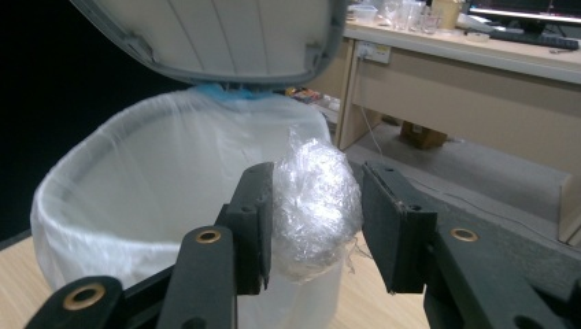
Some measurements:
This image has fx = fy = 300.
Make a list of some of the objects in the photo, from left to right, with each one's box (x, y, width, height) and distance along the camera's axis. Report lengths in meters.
beige office desk: [0, 239, 428, 90], 0.387 m
white trash can: [32, 86, 309, 243], 0.259 m
beige office desk: [312, 23, 269, 221], 1.167 m
white power socket: [358, 41, 33, 23], 1.443 m
brown cardboard box: [400, 122, 47, 27], 1.847 m
clear plastic cup: [419, 7, 22, 27], 1.360 m
black keyboard: [488, 30, 92, 21], 1.204 m

